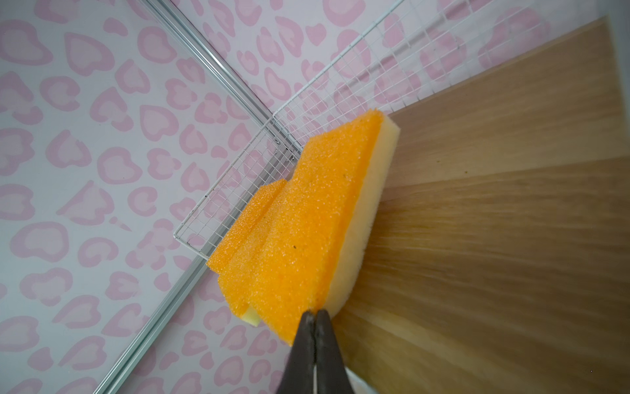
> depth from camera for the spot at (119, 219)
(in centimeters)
44.9
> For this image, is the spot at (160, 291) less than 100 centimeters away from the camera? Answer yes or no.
yes
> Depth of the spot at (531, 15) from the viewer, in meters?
0.215
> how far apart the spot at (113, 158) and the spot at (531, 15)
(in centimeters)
66.5
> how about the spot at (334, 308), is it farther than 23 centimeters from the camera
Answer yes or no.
no
